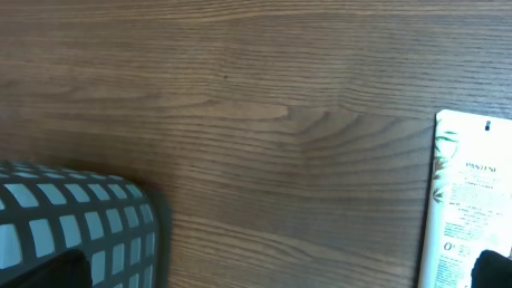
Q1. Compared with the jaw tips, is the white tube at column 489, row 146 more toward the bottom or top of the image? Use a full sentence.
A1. The white tube at column 489, row 146 is nearer the top of the image than the jaw tips.

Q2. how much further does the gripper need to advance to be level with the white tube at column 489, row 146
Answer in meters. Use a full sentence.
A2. Along where the gripper points, the separation between its tips and the white tube at column 489, row 146 is 0.18 meters.

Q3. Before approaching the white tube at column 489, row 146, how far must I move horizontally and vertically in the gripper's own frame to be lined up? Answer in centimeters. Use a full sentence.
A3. It's 17 centimeters to the right and 5 centimeters down in the gripper's frame.

